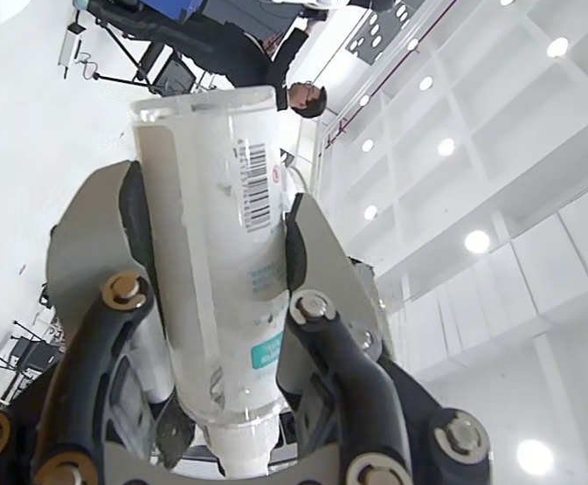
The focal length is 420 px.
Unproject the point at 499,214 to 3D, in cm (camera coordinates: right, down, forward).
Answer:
(337.2, -47.7, 749.0)

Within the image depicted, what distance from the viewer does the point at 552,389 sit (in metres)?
5.652

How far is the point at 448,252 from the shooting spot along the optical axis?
26.441 ft

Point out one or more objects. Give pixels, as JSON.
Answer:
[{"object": "bottle", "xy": [222, 244]}]

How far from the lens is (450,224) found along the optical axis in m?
7.626

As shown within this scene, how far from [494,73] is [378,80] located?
9.280 ft

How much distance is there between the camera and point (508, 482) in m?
5.517

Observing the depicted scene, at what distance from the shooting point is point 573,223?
245.28 inches

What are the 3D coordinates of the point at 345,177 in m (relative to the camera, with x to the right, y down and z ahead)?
(1.190, -1.510, 10.037)

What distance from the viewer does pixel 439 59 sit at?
8.874 metres

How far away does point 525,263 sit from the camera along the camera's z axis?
663.4 centimetres

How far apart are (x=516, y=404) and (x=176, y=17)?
21.317ft

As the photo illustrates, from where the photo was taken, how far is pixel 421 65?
9.483 meters
